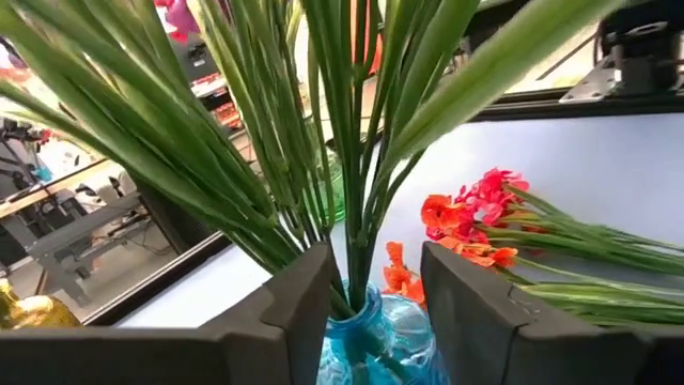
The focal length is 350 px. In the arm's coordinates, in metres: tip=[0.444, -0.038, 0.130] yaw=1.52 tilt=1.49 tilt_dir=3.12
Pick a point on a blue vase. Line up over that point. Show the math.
Blue vase: at (378, 343)
Spot straight below the gripper: (411, 368)
Error right in the image: about -0.010 m
Error up in the image: about 0.006 m
Image right, in the arm's axes = (cos(yaw), sin(yaw)) = (cos(1.52), sin(1.52)) = (0.051, 0.999)
Image up, in the arm's axes = (-sin(yaw), cos(yaw)) = (-0.999, 0.051)
Move = error right * image right + error up * image up = -0.010 * (0.051, 0.999) + 0.006 * (-0.999, 0.051) = (-0.007, -0.010) m
New position = tip + move = (0.444, -0.038) + (-0.007, -0.010) = (0.437, -0.048) m
Distance to move = sqrt((-0.007)^2 + (-0.010)^2) = 0.012 m
Lined up already (within 0.02 m)? 0.012 < 0.02, so yes
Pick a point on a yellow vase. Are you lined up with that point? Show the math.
Yellow vase: at (39, 310)
Spot straight below the gripper: (411, 368)
Error right in the image: about -0.298 m
Error up in the image: about 0.128 m
Image right, in the arm's axes = (cos(yaw), sin(yaw)) = (cos(1.52), sin(1.52)) = (0.051, 0.999)
Image up, in the arm's axes = (-sin(yaw), cos(yaw)) = (-0.999, 0.051)
Move = error right * image right + error up * image up = -0.298 * (0.051, 0.999) + 0.128 * (-0.999, 0.051) = (-0.143, -0.291) m
New position = tip + move = (0.444, -0.038) + (-0.143, -0.291) = (0.301, -0.329) m
Distance to move = sqrt((-0.143)^2 + (-0.291)^2) = 0.324 m
Lined up (within 0.02 m)? 0.324 >= 0.02, so no
